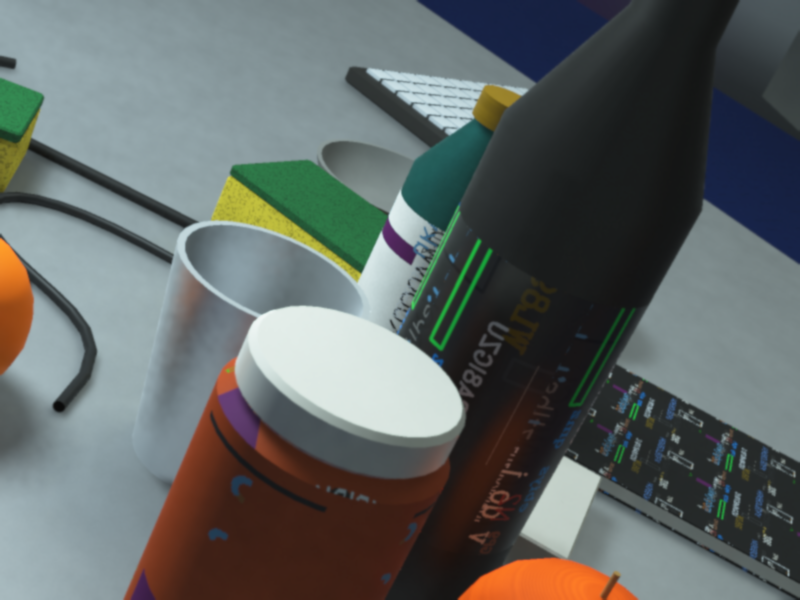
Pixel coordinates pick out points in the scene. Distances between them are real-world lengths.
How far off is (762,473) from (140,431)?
367 millimetres

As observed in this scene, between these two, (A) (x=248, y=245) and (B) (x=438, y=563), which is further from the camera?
(A) (x=248, y=245)

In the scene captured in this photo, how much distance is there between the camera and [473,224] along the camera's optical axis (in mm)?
473

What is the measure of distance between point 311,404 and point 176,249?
0.157 metres

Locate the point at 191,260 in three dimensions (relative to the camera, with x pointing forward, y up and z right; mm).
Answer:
(543, 15, -81)

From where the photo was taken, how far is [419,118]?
1043mm

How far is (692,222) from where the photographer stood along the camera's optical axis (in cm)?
46.8

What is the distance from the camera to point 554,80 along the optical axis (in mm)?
463

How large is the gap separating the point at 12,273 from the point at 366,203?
0.299 metres

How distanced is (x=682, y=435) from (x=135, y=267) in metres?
0.305

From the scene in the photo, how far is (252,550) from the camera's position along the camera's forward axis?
394 millimetres

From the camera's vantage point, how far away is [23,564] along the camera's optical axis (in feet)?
1.534

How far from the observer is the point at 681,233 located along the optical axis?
1.528 ft

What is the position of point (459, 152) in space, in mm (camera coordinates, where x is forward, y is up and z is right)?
(635, 67, 27)

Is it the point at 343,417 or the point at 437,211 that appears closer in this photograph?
the point at 343,417

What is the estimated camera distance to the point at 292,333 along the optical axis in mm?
410

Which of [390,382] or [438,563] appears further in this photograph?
[438,563]
